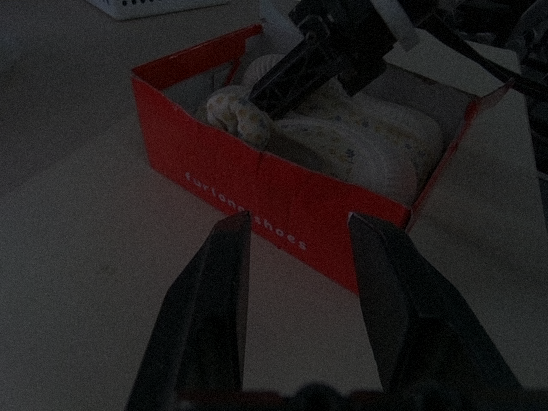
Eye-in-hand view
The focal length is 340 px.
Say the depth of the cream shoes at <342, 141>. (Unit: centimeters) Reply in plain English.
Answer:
The distance between the lens and the cream shoes at <342, 141> is 19.6 centimetres.
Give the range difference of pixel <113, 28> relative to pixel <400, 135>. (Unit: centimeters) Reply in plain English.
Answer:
From the viewpoint, pixel <113, 28> is farther than pixel <400, 135> by approximately 21.2 centimetres.
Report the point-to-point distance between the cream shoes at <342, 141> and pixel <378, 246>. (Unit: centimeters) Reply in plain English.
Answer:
In the real scene, the cream shoes at <342, 141> and pixel <378, 246> are separated by 12.8 centimetres, point to point.
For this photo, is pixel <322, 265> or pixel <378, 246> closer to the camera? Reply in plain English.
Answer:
Looking at pixel <322, 265> and pixel <378, 246>, what sits nearer the lens is pixel <378, 246>.
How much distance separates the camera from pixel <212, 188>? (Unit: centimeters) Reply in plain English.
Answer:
Measured from the camera, pixel <212, 188> is 22.1 centimetres away.
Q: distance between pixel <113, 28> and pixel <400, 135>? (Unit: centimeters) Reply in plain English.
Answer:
The segment joining pixel <113, 28> and pixel <400, 135> has a length of 41.2 centimetres.
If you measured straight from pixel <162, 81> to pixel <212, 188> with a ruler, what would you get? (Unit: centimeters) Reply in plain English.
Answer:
The segment joining pixel <162, 81> and pixel <212, 188> has a length of 8.3 centimetres.
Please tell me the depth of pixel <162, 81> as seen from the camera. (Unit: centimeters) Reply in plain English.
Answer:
Relative to the camera, pixel <162, 81> sits at a depth of 23.0 centimetres.
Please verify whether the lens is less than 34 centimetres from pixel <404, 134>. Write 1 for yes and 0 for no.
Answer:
1
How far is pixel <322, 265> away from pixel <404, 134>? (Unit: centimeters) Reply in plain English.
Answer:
Pixel <322, 265> and pixel <404, 134> are 10.9 centimetres apart.
